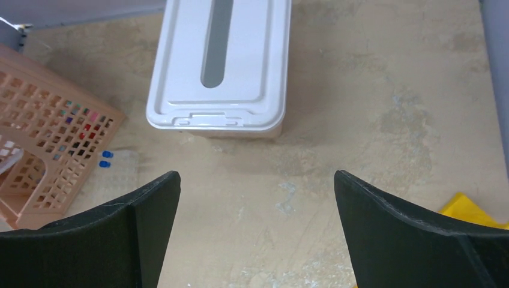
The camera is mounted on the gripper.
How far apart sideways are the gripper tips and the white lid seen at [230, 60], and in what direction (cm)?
4.0 left
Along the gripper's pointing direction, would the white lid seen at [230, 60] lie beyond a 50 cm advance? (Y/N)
N
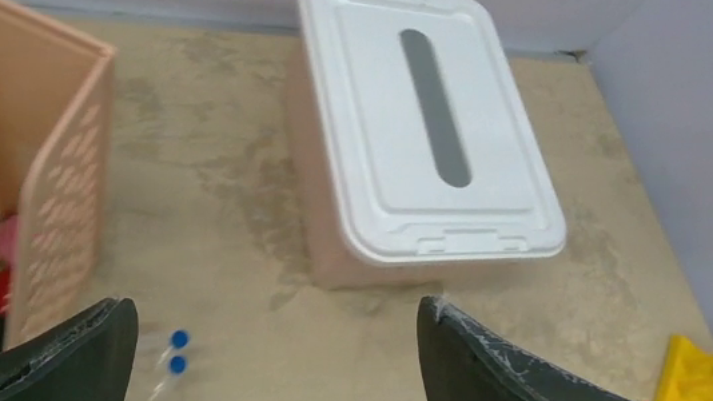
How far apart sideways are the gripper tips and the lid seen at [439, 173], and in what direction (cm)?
12.1 right
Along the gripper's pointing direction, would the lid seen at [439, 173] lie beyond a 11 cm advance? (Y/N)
Y
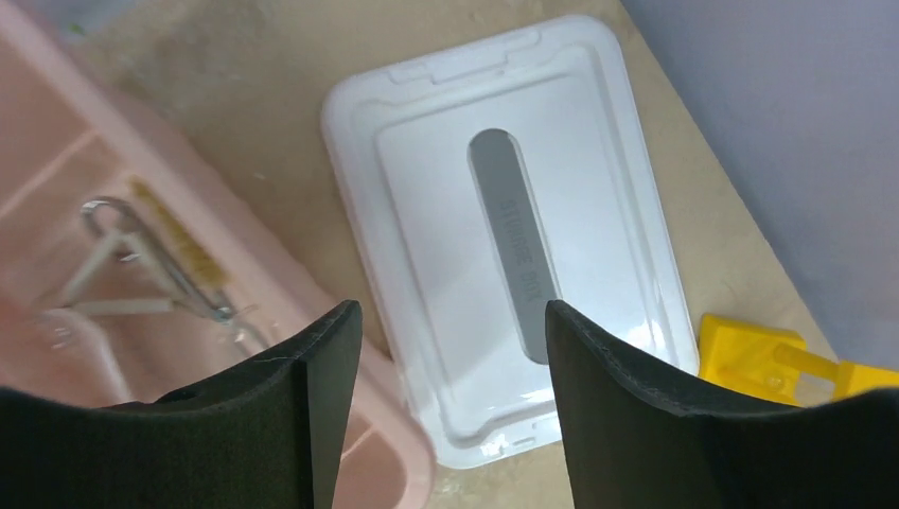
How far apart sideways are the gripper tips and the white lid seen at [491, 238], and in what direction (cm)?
2.6 right
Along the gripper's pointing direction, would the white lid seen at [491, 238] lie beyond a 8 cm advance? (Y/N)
Y
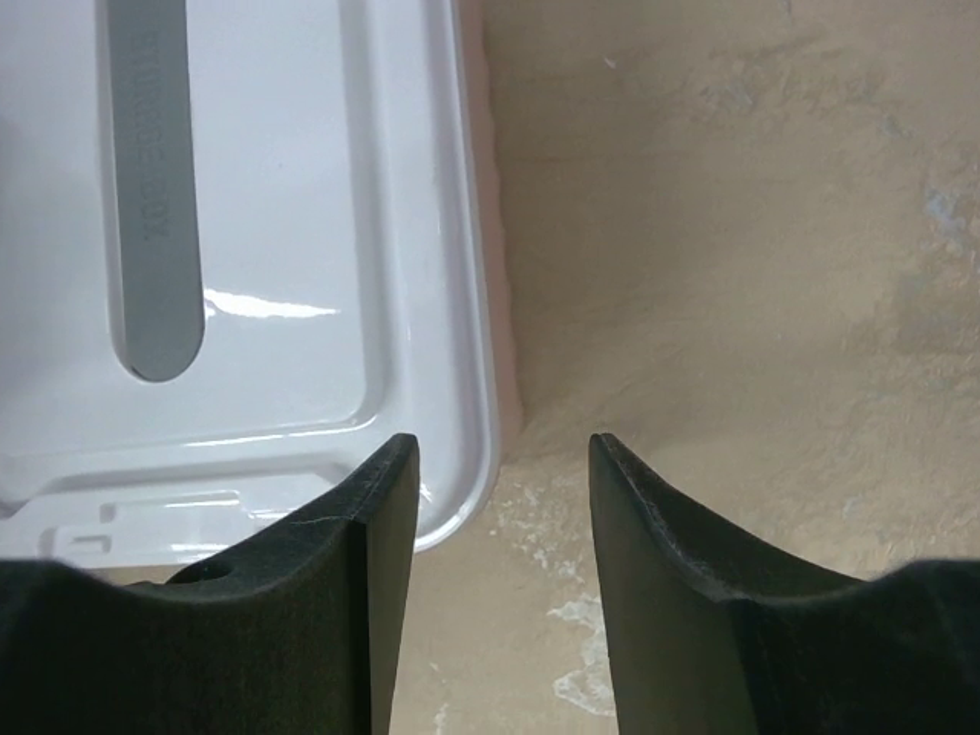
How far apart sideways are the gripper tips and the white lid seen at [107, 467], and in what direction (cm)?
13.3 left
